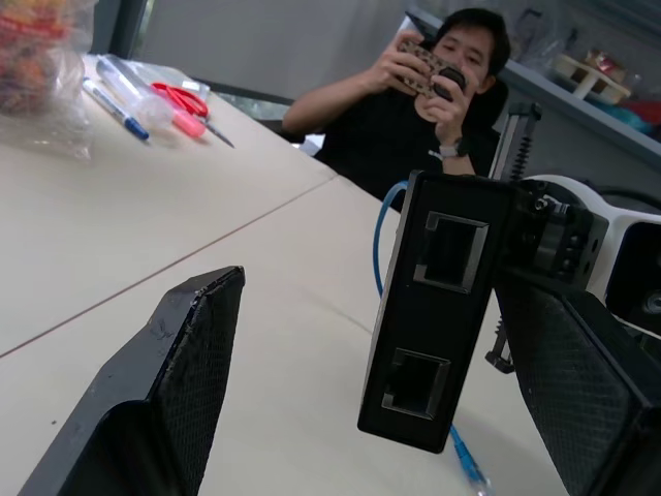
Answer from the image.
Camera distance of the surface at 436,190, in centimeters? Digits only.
8.9
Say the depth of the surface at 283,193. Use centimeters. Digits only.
54.2
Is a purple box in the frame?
Nope
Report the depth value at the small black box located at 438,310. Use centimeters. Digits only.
9.1
